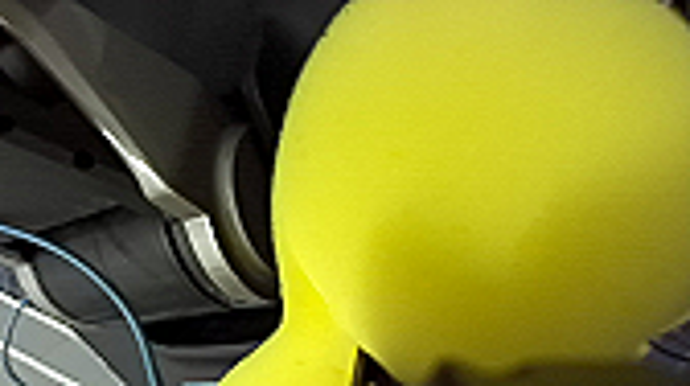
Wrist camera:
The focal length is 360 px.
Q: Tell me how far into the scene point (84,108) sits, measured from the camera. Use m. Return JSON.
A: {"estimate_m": 0.154}
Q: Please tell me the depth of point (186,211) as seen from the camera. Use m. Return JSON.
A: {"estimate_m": 0.176}
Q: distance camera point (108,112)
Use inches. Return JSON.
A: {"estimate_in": 6.1}
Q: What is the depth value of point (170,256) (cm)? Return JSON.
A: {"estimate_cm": 19.3}
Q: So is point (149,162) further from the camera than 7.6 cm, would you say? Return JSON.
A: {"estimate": true}
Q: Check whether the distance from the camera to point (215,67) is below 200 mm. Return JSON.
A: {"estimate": false}
